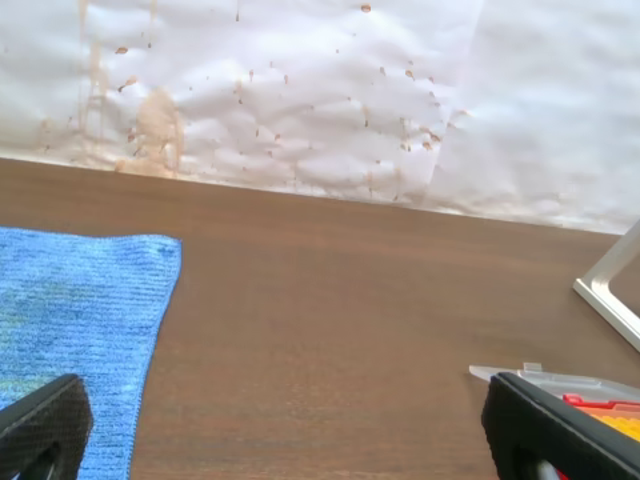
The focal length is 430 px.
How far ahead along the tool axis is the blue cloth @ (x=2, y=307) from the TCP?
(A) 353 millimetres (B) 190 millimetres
B
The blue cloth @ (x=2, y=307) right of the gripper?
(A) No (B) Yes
A
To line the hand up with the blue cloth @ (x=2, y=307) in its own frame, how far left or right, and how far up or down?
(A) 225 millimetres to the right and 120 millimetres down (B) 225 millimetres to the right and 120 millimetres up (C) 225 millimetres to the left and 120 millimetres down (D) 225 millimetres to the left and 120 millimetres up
C
